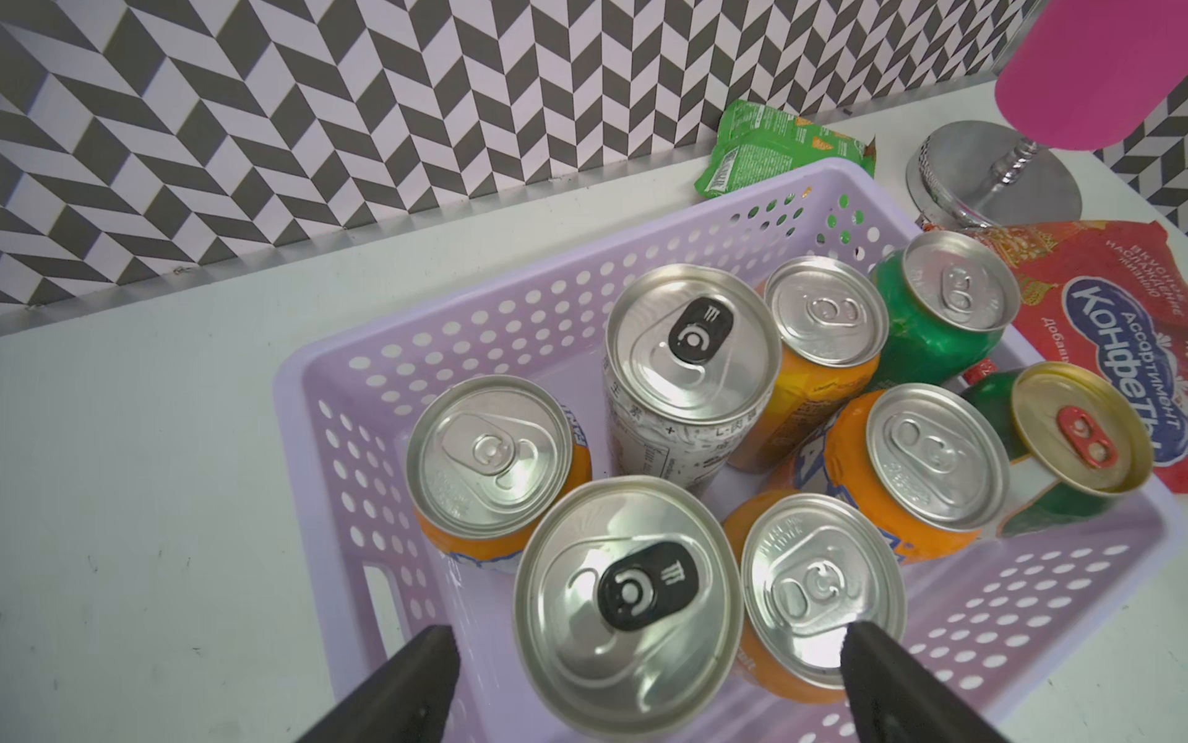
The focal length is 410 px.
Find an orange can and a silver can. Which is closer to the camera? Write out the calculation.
Orange can: pixel (826, 305), depth ~ 18.5 cm
Silver can: pixel (628, 594), depth ~ 10.1 cm
Comparison: 10.1 < 18.5
Answer: silver can
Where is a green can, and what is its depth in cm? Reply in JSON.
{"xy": [1066, 424], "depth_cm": 17.0}
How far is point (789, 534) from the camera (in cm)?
14.1
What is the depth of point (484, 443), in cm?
14.1
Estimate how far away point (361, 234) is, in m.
0.334
